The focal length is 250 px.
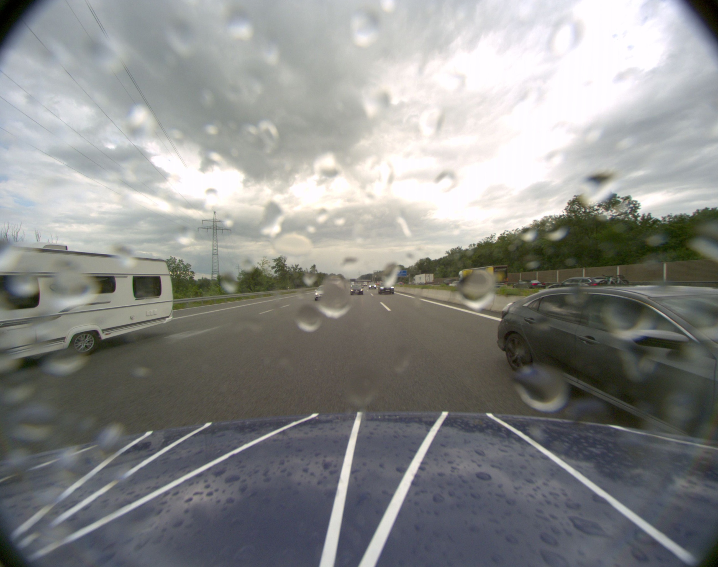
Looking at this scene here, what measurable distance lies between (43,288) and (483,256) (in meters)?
81.8

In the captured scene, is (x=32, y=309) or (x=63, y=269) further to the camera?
(x=63, y=269)

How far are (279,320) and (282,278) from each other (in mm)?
70706

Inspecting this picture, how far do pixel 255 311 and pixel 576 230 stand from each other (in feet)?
164

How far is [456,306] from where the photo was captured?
16010 millimetres

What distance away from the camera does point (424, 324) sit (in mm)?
9563

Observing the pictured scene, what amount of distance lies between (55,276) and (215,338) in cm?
391

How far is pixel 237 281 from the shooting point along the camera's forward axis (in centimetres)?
4416

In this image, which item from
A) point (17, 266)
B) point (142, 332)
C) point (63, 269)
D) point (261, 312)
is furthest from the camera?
point (261, 312)

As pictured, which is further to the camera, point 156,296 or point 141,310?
point 156,296

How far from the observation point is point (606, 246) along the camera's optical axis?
3793 cm

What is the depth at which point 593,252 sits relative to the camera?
4227 centimetres

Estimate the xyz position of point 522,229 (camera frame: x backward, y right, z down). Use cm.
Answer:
(-6137, 3951, -1384)

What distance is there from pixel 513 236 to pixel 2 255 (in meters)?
68.7

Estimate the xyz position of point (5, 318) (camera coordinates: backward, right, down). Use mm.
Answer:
(-4675, -6578, 596)

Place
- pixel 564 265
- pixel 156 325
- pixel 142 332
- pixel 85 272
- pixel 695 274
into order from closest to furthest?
1. pixel 85 272
2. pixel 142 332
3. pixel 156 325
4. pixel 695 274
5. pixel 564 265

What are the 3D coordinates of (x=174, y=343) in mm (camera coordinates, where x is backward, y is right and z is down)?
(-7806, -5743, 1763)

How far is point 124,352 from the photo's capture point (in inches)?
270

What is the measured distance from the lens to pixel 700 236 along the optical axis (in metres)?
31.5

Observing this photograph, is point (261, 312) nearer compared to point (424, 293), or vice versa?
point (261, 312)

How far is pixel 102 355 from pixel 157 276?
2.76m

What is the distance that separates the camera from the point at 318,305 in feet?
63.8

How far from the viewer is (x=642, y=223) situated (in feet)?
115
